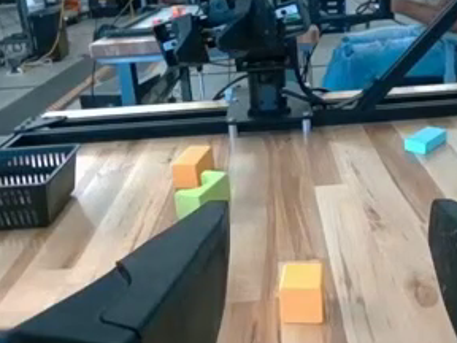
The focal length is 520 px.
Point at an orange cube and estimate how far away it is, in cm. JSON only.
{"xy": [299, 273], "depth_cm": 37.0}
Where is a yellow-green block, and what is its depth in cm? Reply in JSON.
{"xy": [215, 189], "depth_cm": 52.8}
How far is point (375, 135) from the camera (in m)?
0.713
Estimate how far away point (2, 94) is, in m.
3.812
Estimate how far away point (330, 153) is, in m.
0.665
